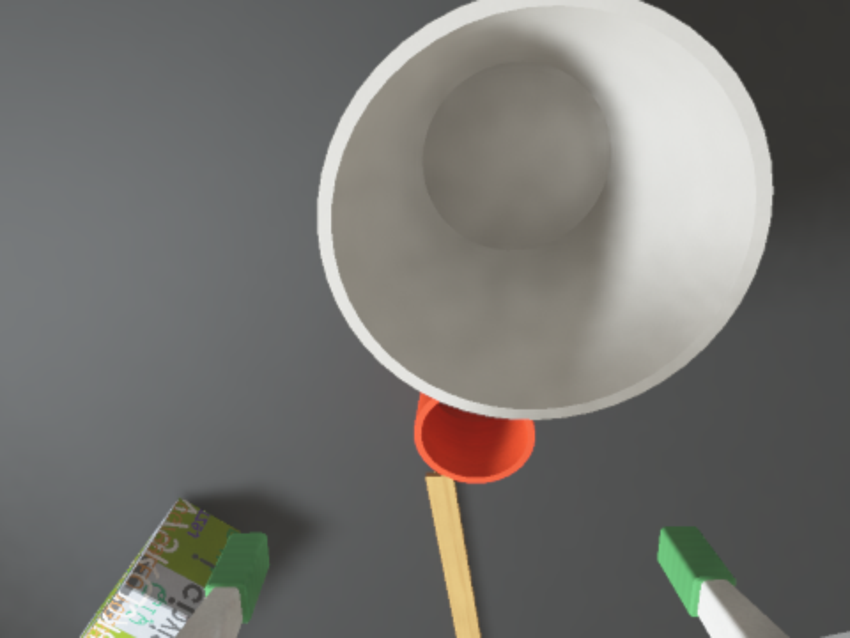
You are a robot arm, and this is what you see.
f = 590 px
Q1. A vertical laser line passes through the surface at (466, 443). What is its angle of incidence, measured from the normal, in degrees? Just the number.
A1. 89

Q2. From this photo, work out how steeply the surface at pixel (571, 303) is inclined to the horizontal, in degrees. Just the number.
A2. 79

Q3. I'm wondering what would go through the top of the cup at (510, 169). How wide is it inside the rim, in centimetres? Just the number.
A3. 8.5

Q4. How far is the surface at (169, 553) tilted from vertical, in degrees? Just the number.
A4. 0

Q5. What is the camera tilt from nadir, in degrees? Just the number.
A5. 27

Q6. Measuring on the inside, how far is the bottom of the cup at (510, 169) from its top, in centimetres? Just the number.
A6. 7.5

